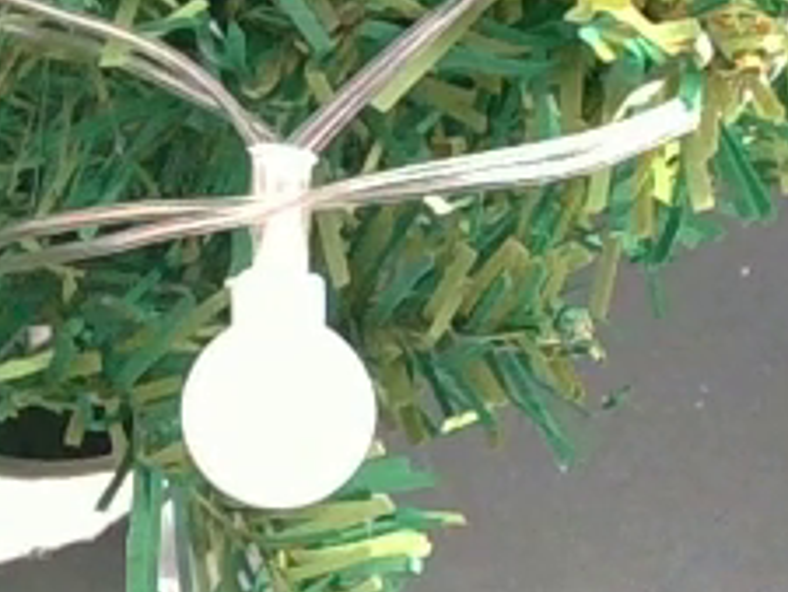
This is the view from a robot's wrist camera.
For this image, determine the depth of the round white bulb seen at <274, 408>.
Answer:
4.3 inches.
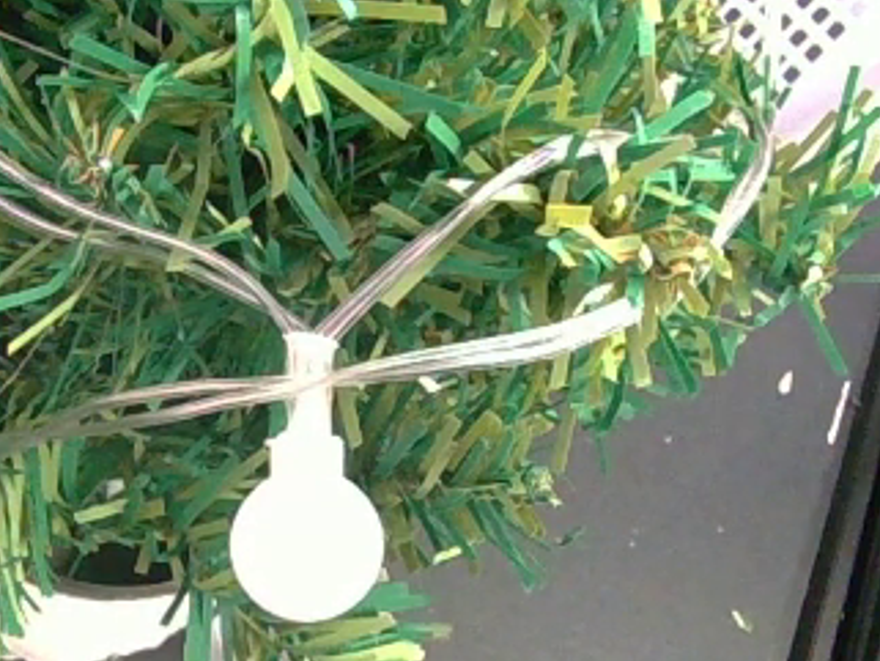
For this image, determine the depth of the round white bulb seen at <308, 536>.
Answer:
4.3 inches.
